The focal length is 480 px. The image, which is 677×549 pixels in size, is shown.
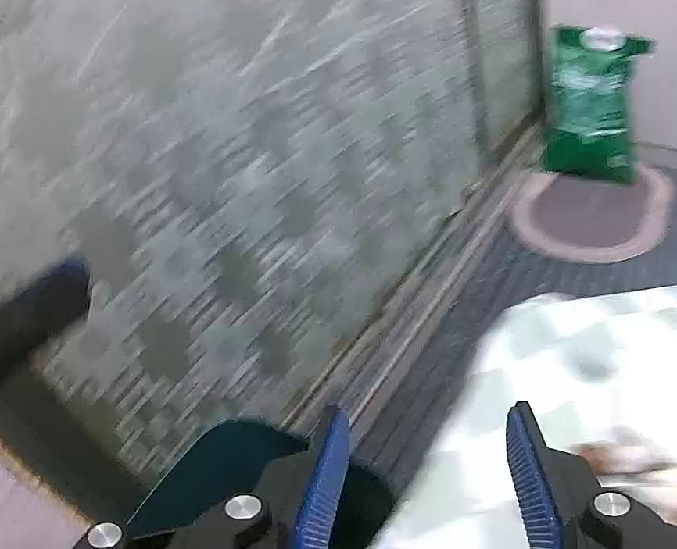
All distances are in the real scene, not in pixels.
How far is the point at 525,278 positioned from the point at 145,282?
0.738m

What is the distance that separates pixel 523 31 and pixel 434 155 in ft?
2.143

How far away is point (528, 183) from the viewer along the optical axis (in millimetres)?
1186

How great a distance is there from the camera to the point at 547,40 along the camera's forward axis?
3.715 ft

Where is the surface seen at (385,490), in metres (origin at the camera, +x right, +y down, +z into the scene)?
(0.032, 0.170, 0.350)

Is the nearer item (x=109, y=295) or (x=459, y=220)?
(x=109, y=295)

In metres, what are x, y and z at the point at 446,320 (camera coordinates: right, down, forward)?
(0.201, 0.086, 0.877)

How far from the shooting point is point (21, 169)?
0.298m

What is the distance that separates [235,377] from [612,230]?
87.5cm

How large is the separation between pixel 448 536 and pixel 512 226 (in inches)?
38.97

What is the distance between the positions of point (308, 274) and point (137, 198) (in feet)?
0.855

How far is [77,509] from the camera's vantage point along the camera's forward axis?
1.134 feet

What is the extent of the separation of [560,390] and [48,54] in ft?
1.329

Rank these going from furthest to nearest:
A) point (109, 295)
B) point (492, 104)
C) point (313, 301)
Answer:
point (492, 104), point (313, 301), point (109, 295)

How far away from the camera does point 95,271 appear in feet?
1.213

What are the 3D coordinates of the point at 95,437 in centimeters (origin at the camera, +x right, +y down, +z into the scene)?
(-23.0, 14.4, 38.4)

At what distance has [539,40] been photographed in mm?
1238

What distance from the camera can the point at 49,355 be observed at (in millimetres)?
342

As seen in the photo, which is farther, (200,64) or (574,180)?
(574,180)

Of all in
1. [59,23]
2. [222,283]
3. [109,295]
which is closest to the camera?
[59,23]

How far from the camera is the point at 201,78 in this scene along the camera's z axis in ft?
1.351

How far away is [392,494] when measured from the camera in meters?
0.340

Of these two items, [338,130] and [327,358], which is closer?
[338,130]
